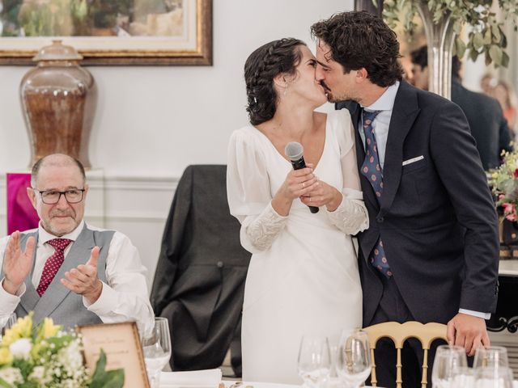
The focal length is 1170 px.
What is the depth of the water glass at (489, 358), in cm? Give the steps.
Opposite edges: (474, 357), (508, 356)
True size: about 6.8 cm
Apparent size = sqrt((508 - 474)^2 + (357 - 356)^2) = 34 px
Depth = focal length * true size / apparent size = 1170 * 6.8 / 34 = 234.0 cm
